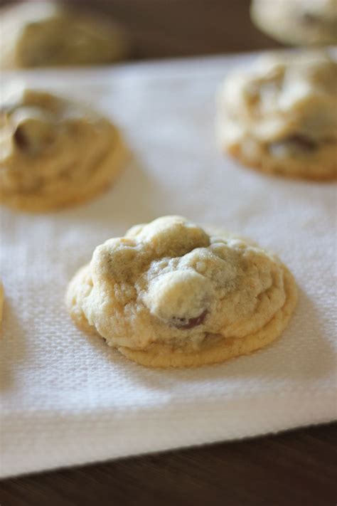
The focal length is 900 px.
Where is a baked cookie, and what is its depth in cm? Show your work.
Pixel: (181, 295)
Edges: (68, 291), (294, 299)
Apparent size = sqrt((294 - 68)^2 + (299 - 291)^2) = 226 px
True size: about 5.9 cm
Depth = focal length * true size / apparent size = 900 * 5.9 / 226 = 23.5 cm
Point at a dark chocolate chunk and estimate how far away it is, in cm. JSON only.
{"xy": [189, 322], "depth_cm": 22.8}
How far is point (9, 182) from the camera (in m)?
0.28
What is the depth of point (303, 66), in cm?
30.5
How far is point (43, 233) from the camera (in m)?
0.28
